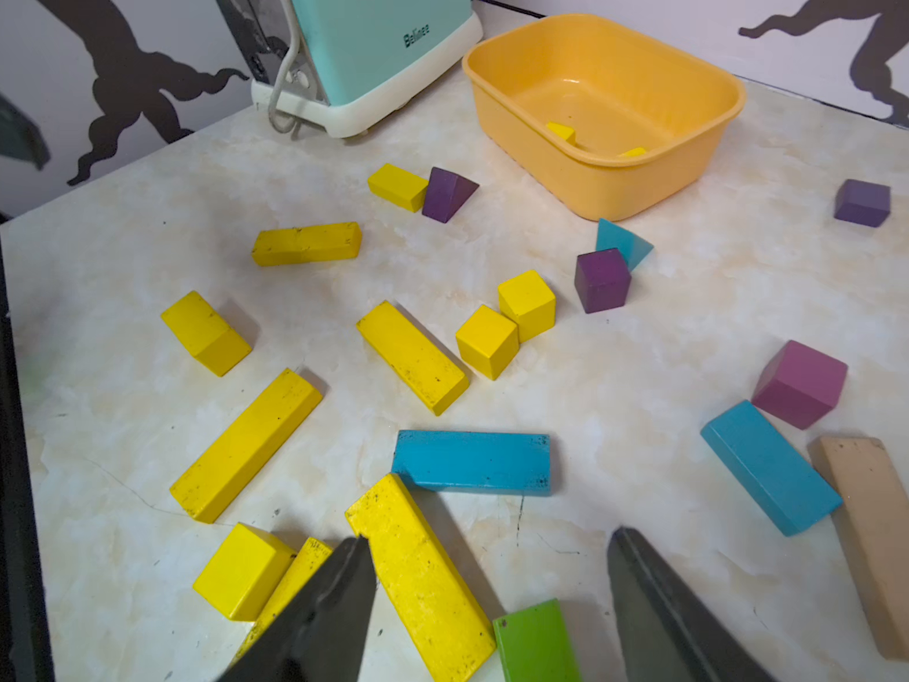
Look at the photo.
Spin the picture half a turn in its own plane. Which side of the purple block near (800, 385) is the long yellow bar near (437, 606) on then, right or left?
right
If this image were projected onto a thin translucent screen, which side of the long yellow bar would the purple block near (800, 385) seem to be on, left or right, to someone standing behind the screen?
left
